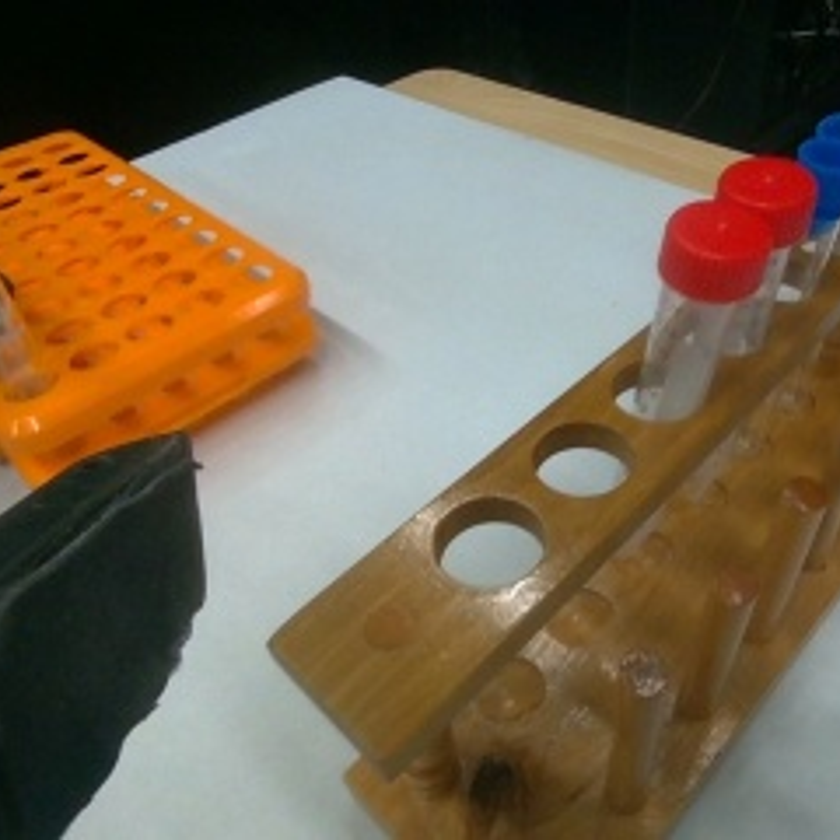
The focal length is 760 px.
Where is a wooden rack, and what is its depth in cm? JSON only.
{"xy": [540, 698], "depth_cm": 20.4}
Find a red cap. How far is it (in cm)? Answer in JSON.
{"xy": [719, 236], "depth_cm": 14.6}
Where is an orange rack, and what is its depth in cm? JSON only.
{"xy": [166, 316], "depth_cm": 29.0}
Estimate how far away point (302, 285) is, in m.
0.30
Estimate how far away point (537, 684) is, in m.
0.21
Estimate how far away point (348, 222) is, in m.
0.43
